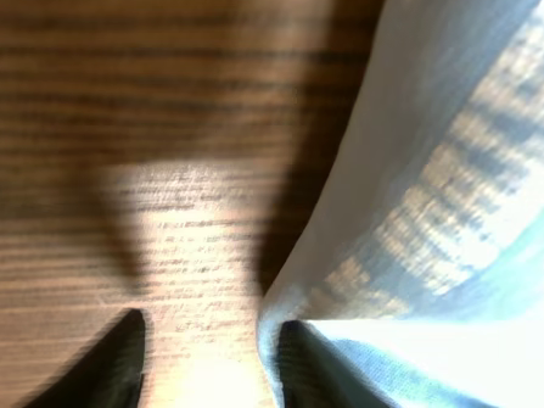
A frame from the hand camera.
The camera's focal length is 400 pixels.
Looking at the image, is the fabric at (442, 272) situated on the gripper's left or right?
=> right
